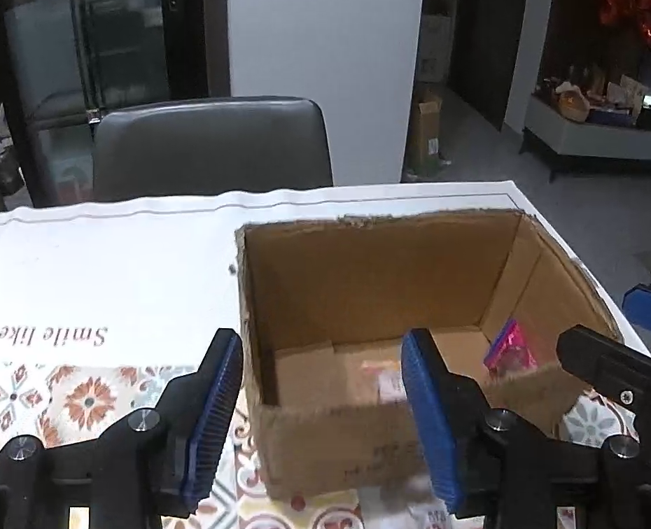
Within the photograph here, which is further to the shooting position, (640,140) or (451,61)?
(451,61)

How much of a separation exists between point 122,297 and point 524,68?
8.567 ft

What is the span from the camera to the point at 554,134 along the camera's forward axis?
6.618ft

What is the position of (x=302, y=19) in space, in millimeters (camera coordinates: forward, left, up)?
(1116, 68, 714)

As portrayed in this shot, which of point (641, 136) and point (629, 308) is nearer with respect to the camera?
point (629, 308)

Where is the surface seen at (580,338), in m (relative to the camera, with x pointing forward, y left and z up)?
(0.134, -0.092, -0.028)

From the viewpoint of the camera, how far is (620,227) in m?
1.841

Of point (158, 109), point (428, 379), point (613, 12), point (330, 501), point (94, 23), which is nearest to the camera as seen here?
point (428, 379)

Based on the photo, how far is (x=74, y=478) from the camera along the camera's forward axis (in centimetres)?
6.7

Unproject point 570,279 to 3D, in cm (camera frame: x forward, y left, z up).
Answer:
(27.9, -17.9, -1.4)

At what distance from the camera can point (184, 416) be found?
0.084 m

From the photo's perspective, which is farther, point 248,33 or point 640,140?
point 640,140

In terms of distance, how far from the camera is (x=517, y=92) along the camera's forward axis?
2.379 m

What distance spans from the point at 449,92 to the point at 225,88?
98.99 inches

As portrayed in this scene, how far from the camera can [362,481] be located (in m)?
0.284

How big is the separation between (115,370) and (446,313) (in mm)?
319

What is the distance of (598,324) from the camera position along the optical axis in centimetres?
24.8

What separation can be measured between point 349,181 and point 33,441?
149.9 centimetres

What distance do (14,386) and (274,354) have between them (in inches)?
10.70

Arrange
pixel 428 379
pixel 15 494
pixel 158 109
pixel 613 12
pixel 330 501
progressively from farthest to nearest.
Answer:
pixel 613 12
pixel 158 109
pixel 330 501
pixel 428 379
pixel 15 494

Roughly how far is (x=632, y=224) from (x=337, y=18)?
1.858 meters

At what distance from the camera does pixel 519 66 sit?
229.1 centimetres

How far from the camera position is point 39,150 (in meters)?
1.329
